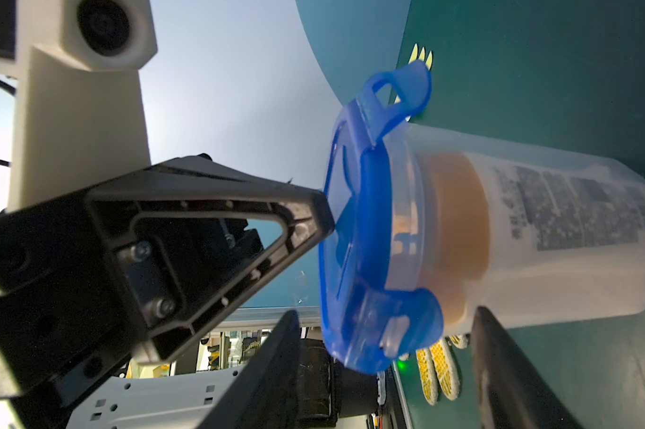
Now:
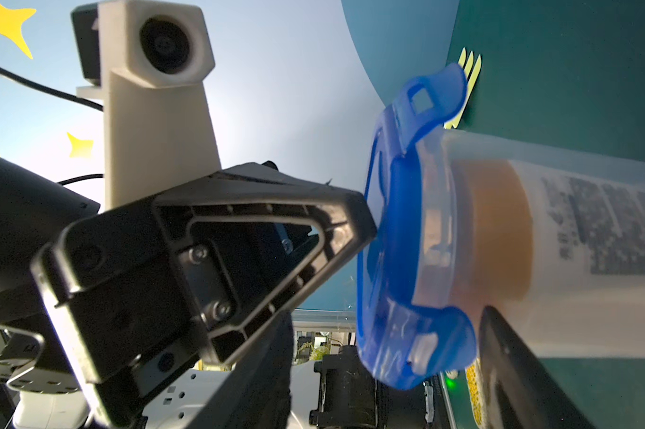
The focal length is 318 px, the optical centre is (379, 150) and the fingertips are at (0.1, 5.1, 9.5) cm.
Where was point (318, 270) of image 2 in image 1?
[275, 263]
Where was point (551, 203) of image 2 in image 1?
[503, 190]
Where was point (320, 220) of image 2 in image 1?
[284, 216]
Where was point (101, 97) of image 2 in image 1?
[14, 75]
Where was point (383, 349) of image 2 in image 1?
[356, 335]
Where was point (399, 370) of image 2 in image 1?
[370, 355]
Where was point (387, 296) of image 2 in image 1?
[360, 283]
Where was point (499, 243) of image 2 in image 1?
[460, 227]
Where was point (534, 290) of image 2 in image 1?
[491, 268]
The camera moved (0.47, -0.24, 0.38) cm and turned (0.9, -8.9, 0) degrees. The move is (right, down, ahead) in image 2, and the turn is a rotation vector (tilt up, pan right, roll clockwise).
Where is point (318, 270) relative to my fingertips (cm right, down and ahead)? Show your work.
Same point in image 1: (275, 263)
Lens distortion: small
Without the rotation = (275, 263) rotated by (-0.9, 8.9, 0) degrees = (327, 264)
Shift in x = 327 − 318 = 9 px, too small to triangulate
Depth by eye ≈ 10.1 cm
Right of the camera ≈ -1.9 cm
Down from the camera ≈ 3.6 cm
From the fingertips = (right, down, depth) − fingertips = (-1.9, 3.6, 10.1) − (0.1, 5.1, 9.5) = (-2.0, -1.5, 0.6) cm
Would the fingertips close on that exact spot? maybe
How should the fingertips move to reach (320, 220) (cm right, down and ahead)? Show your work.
Same point in image 1: (284, 216)
Lens distortion: small
Without the rotation = (284, 216) rotated by (-0.9, 8.9, 0) degrees = (336, 219)
Shift in x = 336 − 320 = 16 px
Pixels from centre = 336 − 379 = -43 px
Depth = (focal length × move right − pixels from centre × move ahead) ÷ shift = (318 × 0.47 − (-43) × 0.38) ÷ 16 = (149.46 − (-16.34)) ÷ 16 = 165.8 ÷ 16 = 10.4 cm
Right of the camera ≈ -1.9 cm
Down from the camera ≈ 2.1 cm
From the fingertips = (right, down, depth) − fingertips = (-1.9, 2.1, 10.4) − (0.1, 5.1, 9.5) = (-2.0, -3.0, 0.9) cm
Would the fingertips close on that exact spot? no
